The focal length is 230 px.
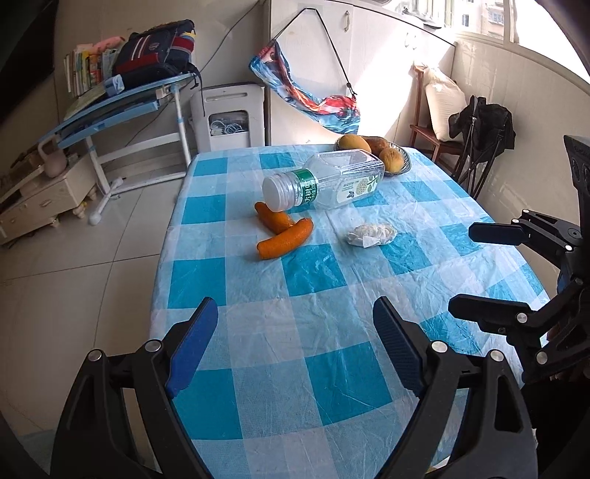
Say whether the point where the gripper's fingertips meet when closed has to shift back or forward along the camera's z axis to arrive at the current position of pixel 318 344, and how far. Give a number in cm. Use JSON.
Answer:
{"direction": "forward", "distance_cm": 3.0}

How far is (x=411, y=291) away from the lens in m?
0.195

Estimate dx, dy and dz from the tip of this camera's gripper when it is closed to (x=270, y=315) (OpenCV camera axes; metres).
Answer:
(-0.019, 0.028, 0.047)

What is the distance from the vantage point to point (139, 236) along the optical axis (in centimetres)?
82.7

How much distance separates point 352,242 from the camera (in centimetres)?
23.4

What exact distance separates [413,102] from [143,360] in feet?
5.015

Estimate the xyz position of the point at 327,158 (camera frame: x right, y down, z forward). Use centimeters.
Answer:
(3.9, -9.3, 25.1)

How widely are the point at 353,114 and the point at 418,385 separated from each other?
120.4cm

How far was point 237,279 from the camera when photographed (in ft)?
0.660

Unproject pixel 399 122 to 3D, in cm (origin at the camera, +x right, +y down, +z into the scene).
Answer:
(63.6, -70.5, 114.0)

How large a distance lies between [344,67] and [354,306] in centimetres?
114.4

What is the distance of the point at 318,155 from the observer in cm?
25.4

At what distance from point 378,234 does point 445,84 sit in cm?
129.6

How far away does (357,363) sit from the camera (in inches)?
5.85

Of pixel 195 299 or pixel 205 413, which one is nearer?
pixel 205 413

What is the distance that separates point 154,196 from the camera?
40.69 inches

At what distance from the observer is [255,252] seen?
0.736 feet

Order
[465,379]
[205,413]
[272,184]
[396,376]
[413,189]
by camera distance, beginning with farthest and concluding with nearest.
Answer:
[413,189] > [272,184] > [396,376] > [205,413] > [465,379]

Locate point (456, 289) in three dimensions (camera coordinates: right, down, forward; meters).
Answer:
(0.174, 0.055, 0.193)

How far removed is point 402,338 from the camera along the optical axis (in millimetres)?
78

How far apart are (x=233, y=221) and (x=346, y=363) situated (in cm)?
19.0

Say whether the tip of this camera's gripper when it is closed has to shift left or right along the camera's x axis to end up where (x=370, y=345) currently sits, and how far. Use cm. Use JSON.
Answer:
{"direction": "right", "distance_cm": 6.1}

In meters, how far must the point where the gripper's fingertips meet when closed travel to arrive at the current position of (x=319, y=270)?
0.085

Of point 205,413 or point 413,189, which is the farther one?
point 413,189

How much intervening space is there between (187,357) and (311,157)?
0.775 ft

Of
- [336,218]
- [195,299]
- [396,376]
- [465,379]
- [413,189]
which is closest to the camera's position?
[465,379]

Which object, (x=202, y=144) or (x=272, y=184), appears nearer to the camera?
(x=272, y=184)
